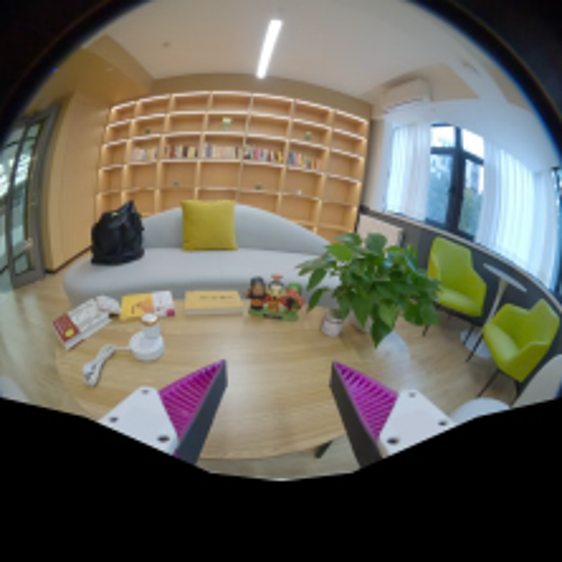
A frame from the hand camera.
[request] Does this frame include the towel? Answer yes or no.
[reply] no
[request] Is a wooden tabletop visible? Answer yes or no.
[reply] yes
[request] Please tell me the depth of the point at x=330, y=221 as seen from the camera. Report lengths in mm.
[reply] approx. 3334 mm
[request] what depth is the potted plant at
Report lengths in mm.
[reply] approx. 597 mm
